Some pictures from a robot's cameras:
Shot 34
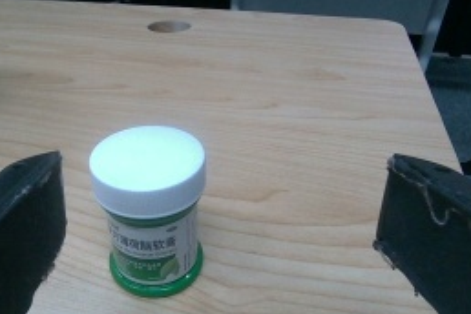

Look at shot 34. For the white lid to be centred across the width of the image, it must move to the right.
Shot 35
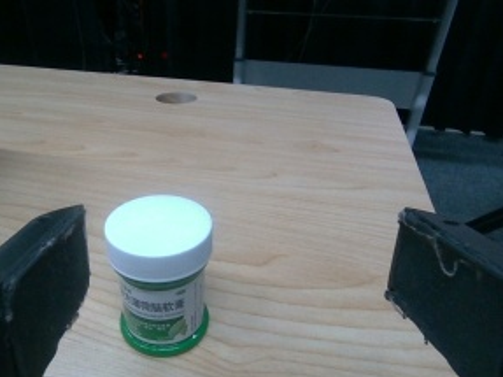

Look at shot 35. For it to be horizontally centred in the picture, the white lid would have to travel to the right.
